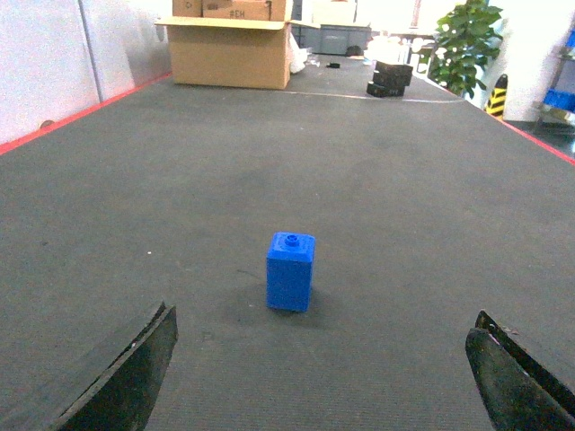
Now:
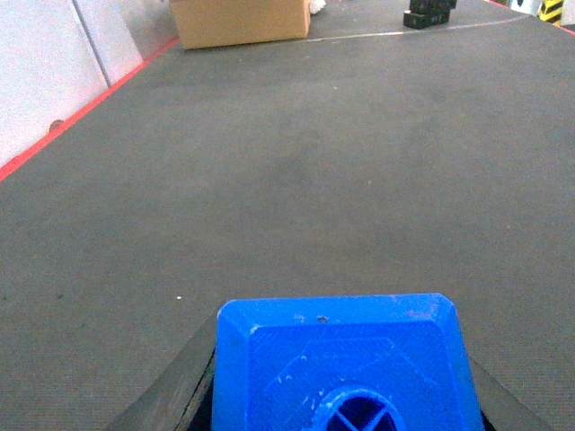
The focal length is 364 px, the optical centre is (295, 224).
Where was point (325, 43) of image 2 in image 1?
[299, 96]
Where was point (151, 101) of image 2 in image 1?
[139, 118]
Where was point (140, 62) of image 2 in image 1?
[132, 87]
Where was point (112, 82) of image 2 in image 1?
[104, 98]
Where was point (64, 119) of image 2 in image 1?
[55, 121]
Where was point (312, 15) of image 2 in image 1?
[291, 74]
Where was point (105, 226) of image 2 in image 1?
[89, 201]
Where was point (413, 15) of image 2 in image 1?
[375, 86]
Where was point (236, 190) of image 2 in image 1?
[207, 188]
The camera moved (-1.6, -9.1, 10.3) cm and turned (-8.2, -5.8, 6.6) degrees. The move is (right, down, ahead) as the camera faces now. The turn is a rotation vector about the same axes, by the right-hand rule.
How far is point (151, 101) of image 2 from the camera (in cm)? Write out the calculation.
Same point in image 1: (139, 118)
Lens distortion: small
With the camera's turn undone = (139, 118) rotated by (8.2, 5.8, -6.6) degrees = (160, 81)
Disparity in y = 81 - 101 = -20 px
Pixels from centre = 81 - 224 = -143 px
Depth = (focal length * move down - pixels from centre * move ahead) / disparity = (364 * (-9.1) - (-143) * 10.3) / (-20) = (-3312.4 - (-1472.9)) / (-20) = -1839.5 / (-20) = 92.0 cm
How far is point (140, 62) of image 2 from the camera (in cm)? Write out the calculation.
Same point in image 1: (132, 87)
Lens distortion: small
With the camera's turn undone = (132, 87) rotated by (8.2, 5.8, -6.6) degrees = (148, 50)
Disparity in y = 50 - 62 = -12 px
Pixels from centre = 50 - 224 = -174 px
Depth = (focal length * move down - pixels from centre * move ahead) / disparity = (364 * (-9.1) - (-174) * 10.3) / (-12) = (-3312.4 - (-1792.2)) / (-12) = -1520.2 / (-12) = 126.7 cm
